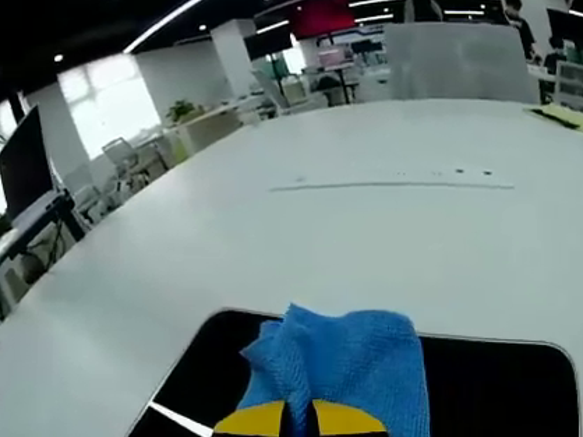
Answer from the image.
Out of the spot at pixel 193,286 and the spot at pixel 406,257, which one is the farther away?
The spot at pixel 193,286

Out of the cloth at 359,366 and the spot at pixel 74,168, which one is the farther away?
The spot at pixel 74,168

Out of the spot at pixel 165,299 and the spot at pixel 216,127, which one is the farther away?
The spot at pixel 216,127

